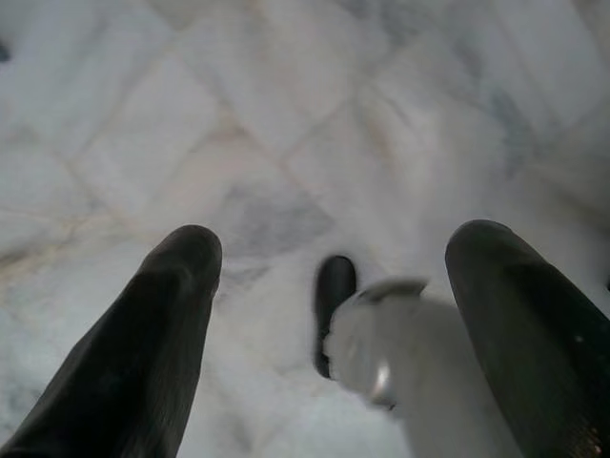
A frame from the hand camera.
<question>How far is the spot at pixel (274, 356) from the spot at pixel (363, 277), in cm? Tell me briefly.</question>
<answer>Just about 19.4 centimetres.</answer>
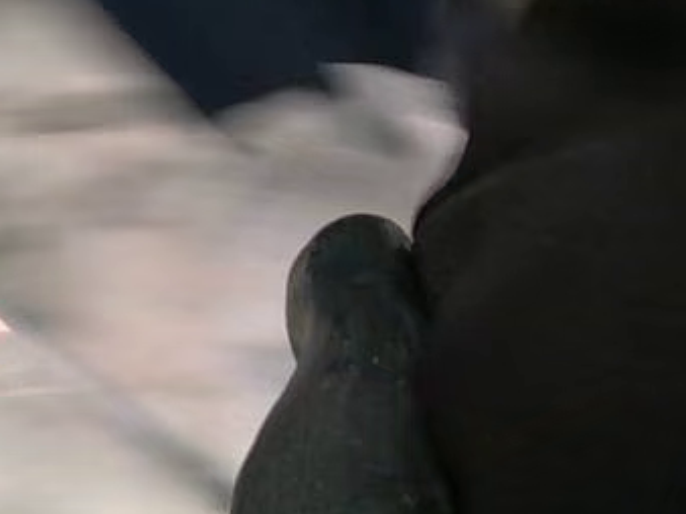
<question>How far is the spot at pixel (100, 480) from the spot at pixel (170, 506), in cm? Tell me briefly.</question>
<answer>Just about 8.7 centimetres.</answer>
